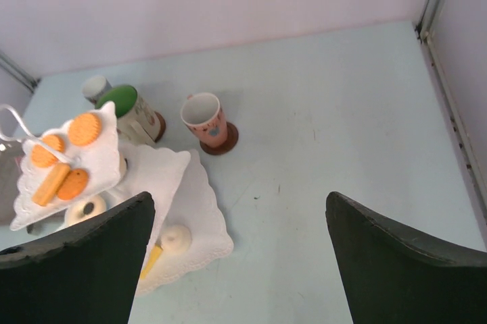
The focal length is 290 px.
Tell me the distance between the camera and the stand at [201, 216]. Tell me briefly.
The depth is 22.5 inches.

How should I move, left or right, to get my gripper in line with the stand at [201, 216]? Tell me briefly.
Going by the photo, left.

